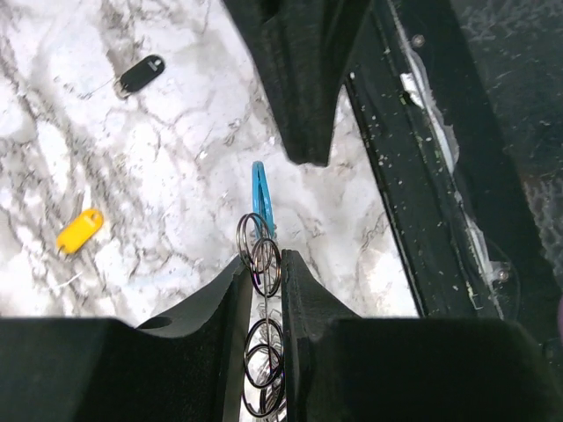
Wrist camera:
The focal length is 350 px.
Relative to the marble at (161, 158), is the camera's pointing error a leftward one?
1. yes
2. no
Answer: 2. no
If this photo were flipped vertically, which side would the small yellow key at (84, 226) be on, right or left?
1. right
2. left
Answer: 2. left
Starting from the centre of the picture, which direction leads away from the small yellow key at (84, 226), left or right?
1. left
2. right
Answer: 2. right
